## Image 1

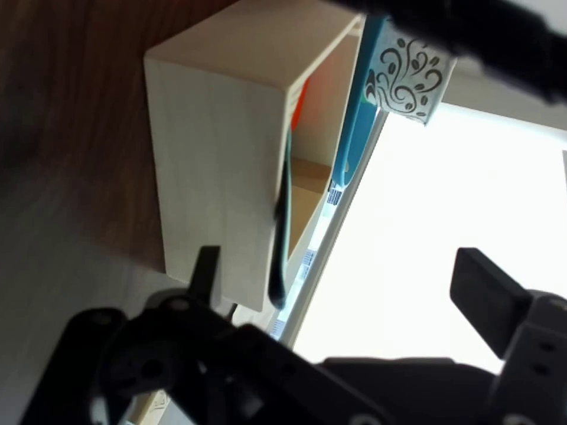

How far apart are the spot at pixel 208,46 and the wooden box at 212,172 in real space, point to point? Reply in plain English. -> The spot at pixel 208,46 and the wooden box at 212,172 sit about 0.052 m from each other.
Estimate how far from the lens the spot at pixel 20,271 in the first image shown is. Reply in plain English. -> From where the picture was taken, the spot at pixel 20,271 in the first image shown is about 0.141 m away.
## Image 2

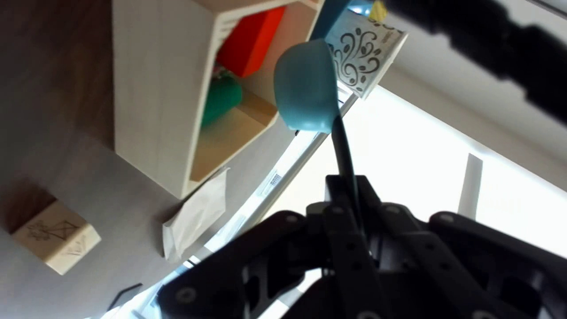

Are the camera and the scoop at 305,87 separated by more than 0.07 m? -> yes
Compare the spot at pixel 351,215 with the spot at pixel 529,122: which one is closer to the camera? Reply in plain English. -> Of the spot at pixel 351,215 and the spot at pixel 529,122, the shallower in depth is the spot at pixel 351,215.
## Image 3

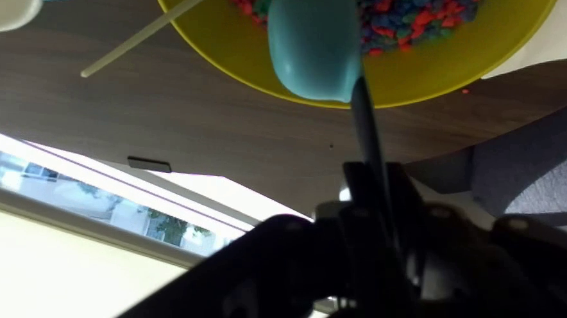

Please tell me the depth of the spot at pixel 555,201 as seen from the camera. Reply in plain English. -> The distance between the camera and the spot at pixel 555,201 comes out to 1.242 m.
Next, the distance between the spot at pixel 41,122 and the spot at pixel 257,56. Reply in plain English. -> Straight-line distance, the spot at pixel 41,122 to the spot at pixel 257,56: 0.360 m.
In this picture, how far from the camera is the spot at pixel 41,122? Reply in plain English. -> The distance between the lens and the spot at pixel 41,122 is 0.515 m.
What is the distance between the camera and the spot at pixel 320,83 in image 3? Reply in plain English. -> Measured from the camera, the spot at pixel 320,83 in image 3 is 0.185 m away.
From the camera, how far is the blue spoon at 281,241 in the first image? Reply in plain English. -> The blue spoon at 281,241 in the first image has a depth from the camera of 0.200 m.
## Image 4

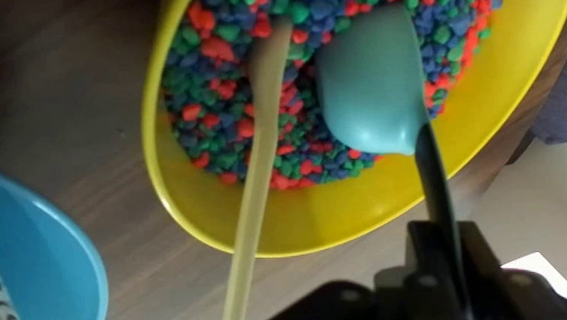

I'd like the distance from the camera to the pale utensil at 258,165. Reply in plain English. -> The distance between the camera and the pale utensil at 258,165 comes out to 0.188 m.
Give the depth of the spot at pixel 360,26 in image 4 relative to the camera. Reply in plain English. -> The range from the camera to the spot at pixel 360,26 in image 4 is 0.194 m.
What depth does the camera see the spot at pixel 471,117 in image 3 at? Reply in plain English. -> Looking through the camera, the spot at pixel 471,117 in image 3 is about 0.388 m away.
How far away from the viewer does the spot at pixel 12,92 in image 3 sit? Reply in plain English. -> The estimated depth of the spot at pixel 12,92 in image 3 from the camera is 0.465 m.
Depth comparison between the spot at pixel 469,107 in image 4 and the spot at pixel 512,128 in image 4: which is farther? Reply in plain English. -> Of the spot at pixel 469,107 in image 4 and the spot at pixel 512,128 in image 4, the one sitting further away is the spot at pixel 512,128 in image 4.
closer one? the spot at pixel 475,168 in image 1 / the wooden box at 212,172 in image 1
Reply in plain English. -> Checking the spot at pixel 475,168 in image 1 against the wooden box at 212,172 in image 1, the one with less depth is the wooden box at 212,172 in image 1.
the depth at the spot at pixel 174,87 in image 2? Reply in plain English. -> In camera coordinates, the spot at pixel 174,87 in image 2 has a depth of 0.171 m.
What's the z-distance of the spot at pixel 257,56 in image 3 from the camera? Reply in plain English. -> The camera sees the spot at pixel 257,56 in image 3 at a depth of 0.256 m.
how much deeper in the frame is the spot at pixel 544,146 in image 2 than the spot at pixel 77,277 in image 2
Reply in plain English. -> The spot at pixel 544,146 in image 2 sits deeper in the scene than the spot at pixel 77,277 in image 2, by 1.524 m.
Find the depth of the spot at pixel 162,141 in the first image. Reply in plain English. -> In camera coordinates, the spot at pixel 162,141 in the first image has a depth of 0.190 m.
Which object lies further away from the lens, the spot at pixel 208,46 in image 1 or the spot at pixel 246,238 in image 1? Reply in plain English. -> Of the pair the spot at pixel 208,46 in image 1 and the spot at pixel 246,238 in image 1, the one farther out is the spot at pixel 246,238 in image 1.
